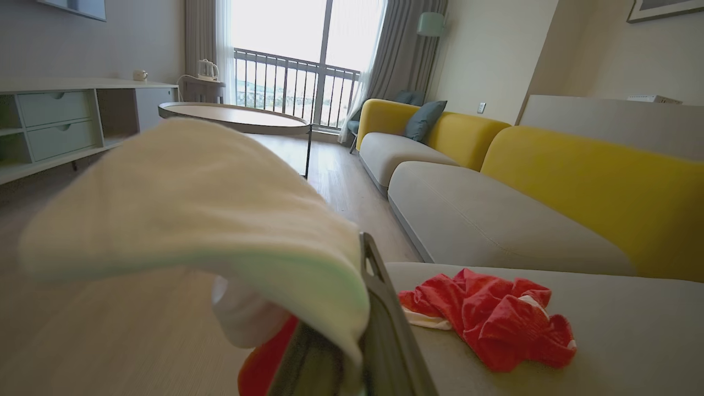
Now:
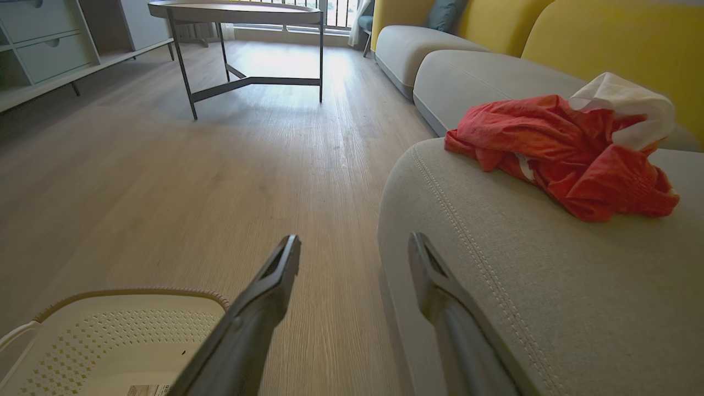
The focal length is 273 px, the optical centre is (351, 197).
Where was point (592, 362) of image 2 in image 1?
out of view
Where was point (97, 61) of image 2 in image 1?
[100, 144]
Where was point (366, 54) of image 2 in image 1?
[352, 151]
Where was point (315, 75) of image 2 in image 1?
[301, 171]
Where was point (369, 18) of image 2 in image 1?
[356, 124]
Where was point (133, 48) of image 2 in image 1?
[138, 134]
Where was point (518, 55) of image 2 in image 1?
[478, 169]
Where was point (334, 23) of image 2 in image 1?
[326, 123]
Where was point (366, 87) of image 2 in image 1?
[347, 183]
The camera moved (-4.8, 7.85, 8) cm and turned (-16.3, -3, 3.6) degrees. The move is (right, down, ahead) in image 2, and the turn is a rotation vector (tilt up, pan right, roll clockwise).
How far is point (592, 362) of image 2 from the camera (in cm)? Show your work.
In image 1: out of view, so can't triangulate
Estimated depth ≈ 18.0 cm
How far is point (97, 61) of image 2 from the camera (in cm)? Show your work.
In image 1: (100, 144)
Lens distortion: too large to triangulate
Estimated depth ≈ 138.0 cm
